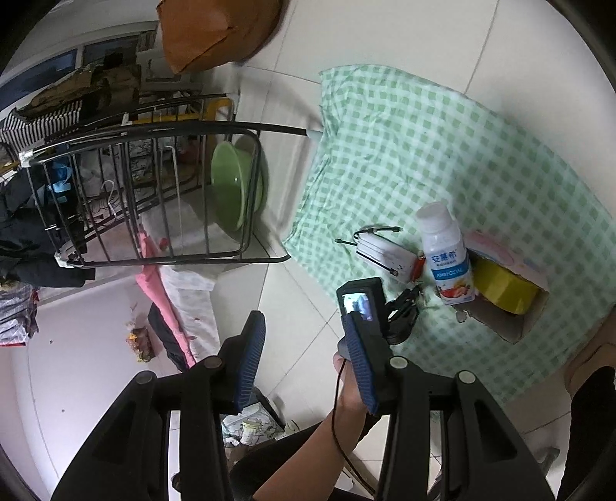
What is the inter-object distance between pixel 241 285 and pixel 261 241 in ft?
0.622

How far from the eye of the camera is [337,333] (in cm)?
67.4

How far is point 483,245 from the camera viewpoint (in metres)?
0.246

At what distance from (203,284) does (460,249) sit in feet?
2.197

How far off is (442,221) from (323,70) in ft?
1.578

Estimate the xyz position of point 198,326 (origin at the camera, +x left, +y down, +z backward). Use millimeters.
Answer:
(422, 277, -878)

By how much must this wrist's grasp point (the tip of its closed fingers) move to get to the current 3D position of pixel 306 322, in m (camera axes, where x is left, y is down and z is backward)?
(-0.016, 0.181, -0.666)

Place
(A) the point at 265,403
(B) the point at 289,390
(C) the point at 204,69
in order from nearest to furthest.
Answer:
(C) the point at 204,69 < (B) the point at 289,390 < (A) the point at 265,403

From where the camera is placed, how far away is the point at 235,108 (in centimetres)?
81.5

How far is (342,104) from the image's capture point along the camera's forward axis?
412mm

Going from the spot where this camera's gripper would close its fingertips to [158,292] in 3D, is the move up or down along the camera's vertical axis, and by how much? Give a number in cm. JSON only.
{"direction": "down", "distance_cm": 7.3}

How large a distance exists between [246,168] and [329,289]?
45.3cm

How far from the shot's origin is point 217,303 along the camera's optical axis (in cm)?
87.1

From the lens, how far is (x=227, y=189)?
2.970ft

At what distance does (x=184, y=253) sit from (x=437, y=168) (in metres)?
0.656

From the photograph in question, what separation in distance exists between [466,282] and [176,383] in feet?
0.929

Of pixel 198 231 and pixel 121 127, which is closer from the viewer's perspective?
pixel 121 127

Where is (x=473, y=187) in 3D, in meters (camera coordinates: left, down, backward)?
(-0.262, -0.108, -0.278)

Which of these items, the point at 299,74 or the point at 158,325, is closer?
the point at 299,74

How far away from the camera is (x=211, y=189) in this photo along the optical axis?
954 millimetres

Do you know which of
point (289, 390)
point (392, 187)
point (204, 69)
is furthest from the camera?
point (289, 390)

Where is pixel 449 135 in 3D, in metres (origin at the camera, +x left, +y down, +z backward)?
(-0.232, -0.193, -0.280)

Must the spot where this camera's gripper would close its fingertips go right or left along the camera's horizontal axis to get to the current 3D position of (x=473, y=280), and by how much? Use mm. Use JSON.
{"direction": "right", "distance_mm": 221}

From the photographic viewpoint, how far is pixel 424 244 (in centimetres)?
22.9

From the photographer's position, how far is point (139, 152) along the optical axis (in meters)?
0.800

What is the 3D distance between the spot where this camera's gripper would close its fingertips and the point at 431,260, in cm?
17.8

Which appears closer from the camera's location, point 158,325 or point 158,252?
point 158,252
